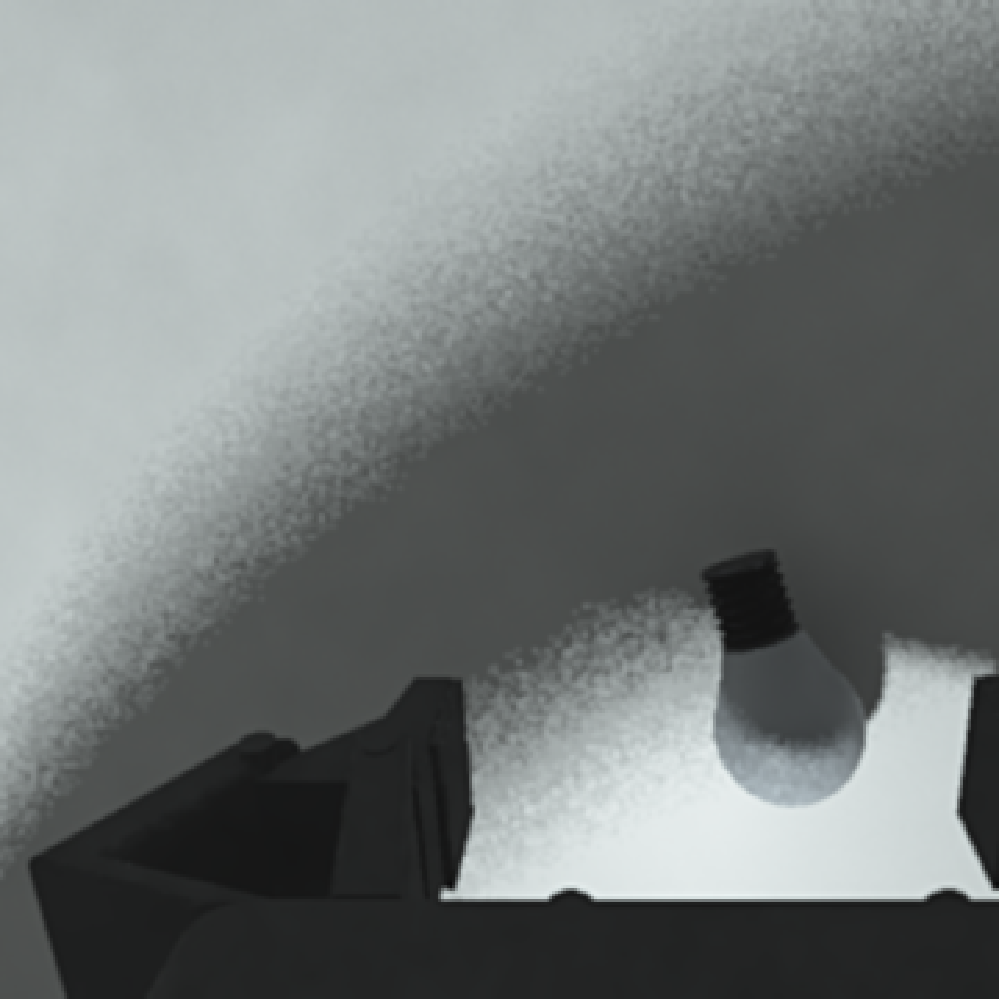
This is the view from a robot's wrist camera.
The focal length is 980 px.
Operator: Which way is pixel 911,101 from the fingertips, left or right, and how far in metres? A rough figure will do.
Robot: From here, 0.03 m to the right.
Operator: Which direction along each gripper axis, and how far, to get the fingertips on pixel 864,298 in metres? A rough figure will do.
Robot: 0.03 m to the right, 0.06 m up and 0.05 m forward to reach pixel 864,298.
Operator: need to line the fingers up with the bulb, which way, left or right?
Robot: Going by the photo, right.
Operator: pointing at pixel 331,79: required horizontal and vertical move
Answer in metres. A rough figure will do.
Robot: Approximately 0.07 m to the left and 0.09 m up.
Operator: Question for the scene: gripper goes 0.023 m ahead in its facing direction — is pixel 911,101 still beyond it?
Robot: Yes.
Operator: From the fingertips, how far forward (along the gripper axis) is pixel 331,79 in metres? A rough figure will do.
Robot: Pixel 331,79: 0.08 m.
